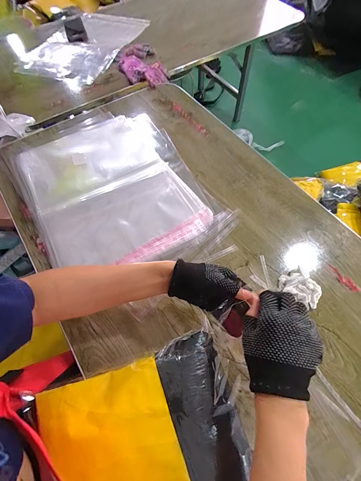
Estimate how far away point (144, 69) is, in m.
0.816
